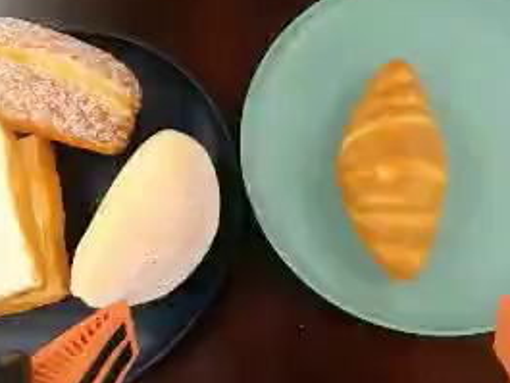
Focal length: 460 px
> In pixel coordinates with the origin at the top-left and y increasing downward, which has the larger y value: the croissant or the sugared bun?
the croissant
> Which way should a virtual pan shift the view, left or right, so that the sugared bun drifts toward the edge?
right
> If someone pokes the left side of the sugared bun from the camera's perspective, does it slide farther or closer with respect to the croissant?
closer
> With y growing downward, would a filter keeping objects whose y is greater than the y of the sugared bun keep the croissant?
yes
